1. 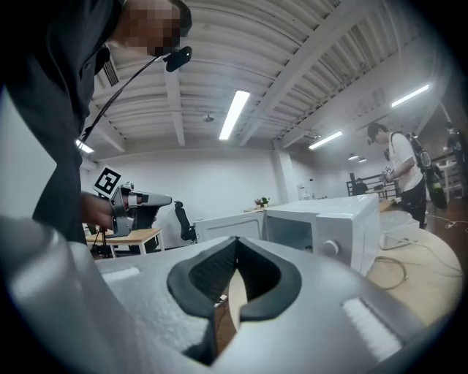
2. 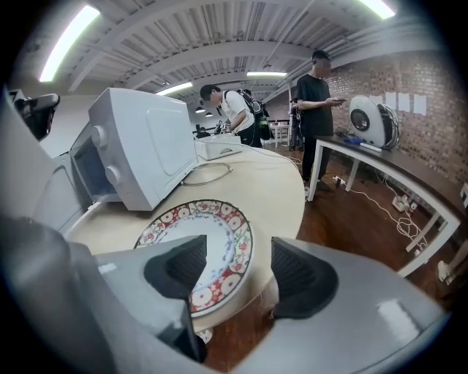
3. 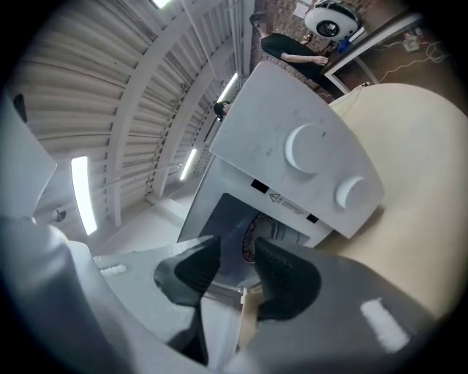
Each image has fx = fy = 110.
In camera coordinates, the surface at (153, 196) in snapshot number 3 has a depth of 2.91 metres.
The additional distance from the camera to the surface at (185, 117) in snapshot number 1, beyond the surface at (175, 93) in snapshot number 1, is 0.83 metres.
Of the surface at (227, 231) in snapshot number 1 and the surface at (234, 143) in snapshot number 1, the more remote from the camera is the surface at (234, 143) in snapshot number 1.
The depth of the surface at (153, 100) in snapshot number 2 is 0.17 metres.
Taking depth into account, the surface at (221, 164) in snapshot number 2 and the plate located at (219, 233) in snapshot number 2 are 0.31 metres apart.
